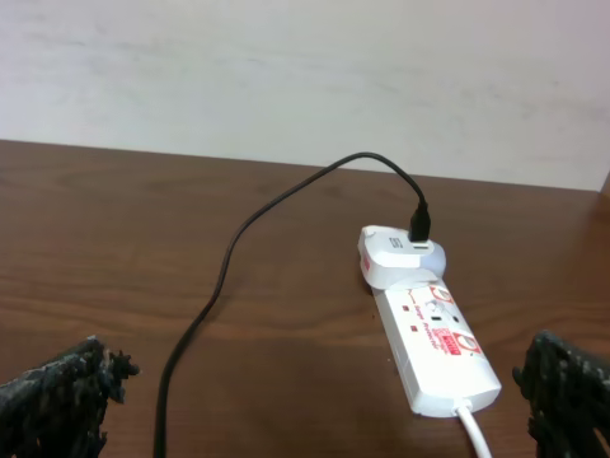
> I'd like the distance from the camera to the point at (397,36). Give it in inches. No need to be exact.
About 21 in
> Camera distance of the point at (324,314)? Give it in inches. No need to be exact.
About 14 in
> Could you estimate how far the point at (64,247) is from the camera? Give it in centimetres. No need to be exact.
About 39 cm
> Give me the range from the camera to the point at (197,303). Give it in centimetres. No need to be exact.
About 35 cm
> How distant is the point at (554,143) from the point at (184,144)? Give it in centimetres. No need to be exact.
About 56 cm
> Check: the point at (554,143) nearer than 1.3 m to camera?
Yes
